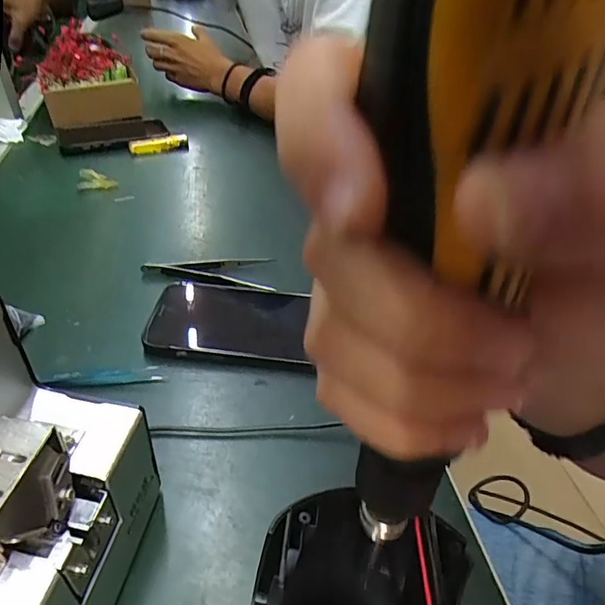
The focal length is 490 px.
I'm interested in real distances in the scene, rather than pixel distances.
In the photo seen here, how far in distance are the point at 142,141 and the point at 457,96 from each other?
65.0 cm

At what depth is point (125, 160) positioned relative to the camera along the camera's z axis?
2.120 feet

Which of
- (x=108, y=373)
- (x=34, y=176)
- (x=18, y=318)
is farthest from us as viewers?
(x=34, y=176)

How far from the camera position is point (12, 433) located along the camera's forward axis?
0.189 m

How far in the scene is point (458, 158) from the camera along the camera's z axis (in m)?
0.085

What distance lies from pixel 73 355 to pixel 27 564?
0.214 m

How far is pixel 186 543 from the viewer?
0.866 ft

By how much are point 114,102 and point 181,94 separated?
0.146 m

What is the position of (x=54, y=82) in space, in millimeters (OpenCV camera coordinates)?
(-365, -322, 710)

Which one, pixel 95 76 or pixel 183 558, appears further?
pixel 95 76

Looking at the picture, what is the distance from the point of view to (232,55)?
1.263 metres

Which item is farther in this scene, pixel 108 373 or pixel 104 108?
pixel 104 108

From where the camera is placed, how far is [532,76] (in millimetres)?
79

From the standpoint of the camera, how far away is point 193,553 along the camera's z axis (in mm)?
260

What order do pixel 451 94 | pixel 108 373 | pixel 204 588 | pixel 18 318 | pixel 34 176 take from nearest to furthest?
pixel 451 94 → pixel 204 588 → pixel 108 373 → pixel 18 318 → pixel 34 176

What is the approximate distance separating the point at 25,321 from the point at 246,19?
0.888m

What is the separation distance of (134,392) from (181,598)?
145 mm

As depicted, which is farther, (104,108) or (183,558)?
(104,108)

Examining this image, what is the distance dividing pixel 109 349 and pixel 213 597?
20.5cm

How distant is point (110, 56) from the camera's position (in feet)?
2.624

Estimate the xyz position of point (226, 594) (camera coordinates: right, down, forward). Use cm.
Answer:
(-3.8, 14.9, 24.4)

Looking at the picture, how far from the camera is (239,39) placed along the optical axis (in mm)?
1162

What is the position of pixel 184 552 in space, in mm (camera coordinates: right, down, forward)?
(-64, 136, 260)
